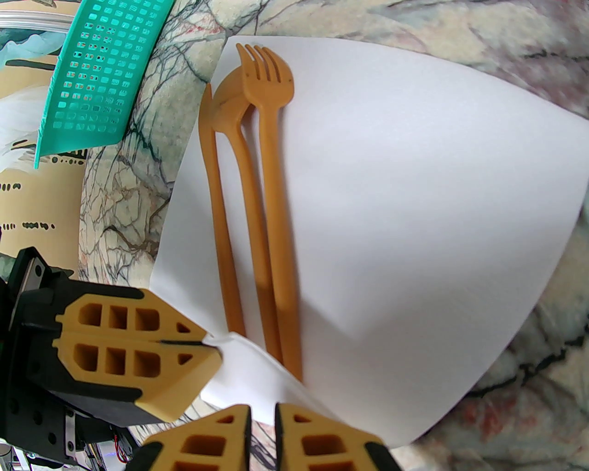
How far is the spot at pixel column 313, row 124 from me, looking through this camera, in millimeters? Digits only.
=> 117
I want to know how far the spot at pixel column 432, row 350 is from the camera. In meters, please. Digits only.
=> 0.080
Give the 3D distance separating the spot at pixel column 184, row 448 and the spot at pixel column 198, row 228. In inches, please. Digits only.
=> 5.2
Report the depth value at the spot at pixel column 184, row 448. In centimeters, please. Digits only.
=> 6.0
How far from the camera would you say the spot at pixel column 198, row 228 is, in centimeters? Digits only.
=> 17.8
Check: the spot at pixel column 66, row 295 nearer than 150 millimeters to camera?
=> Yes
